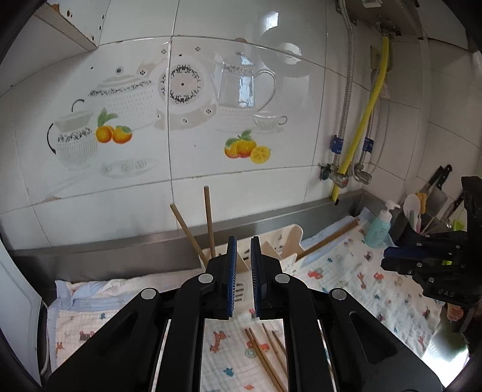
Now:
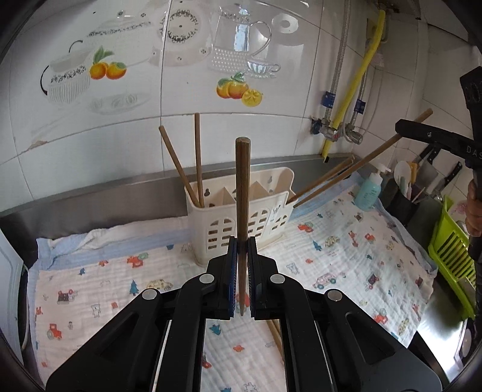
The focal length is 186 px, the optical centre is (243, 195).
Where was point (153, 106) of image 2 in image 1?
[163, 170]
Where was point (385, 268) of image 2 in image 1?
[392, 306]
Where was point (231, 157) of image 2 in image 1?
[243, 213]
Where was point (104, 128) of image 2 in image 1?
[116, 191]
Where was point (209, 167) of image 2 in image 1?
[221, 225]
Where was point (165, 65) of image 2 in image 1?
[171, 129]
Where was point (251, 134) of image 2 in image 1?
[262, 190]
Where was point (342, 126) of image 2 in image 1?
[352, 166]
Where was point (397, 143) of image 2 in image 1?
[406, 176]
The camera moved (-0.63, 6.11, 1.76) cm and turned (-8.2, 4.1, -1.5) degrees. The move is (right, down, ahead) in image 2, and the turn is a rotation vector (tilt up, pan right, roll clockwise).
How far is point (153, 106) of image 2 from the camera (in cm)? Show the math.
In image 1: (163, 170)
Lens distortion: too large to triangulate
Estimated depth ~ 25.9 cm
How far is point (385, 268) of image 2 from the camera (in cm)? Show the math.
In image 1: (392, 306)
Lens distortion: too large to triangulate
Estimated depth ~ 32.9 cm
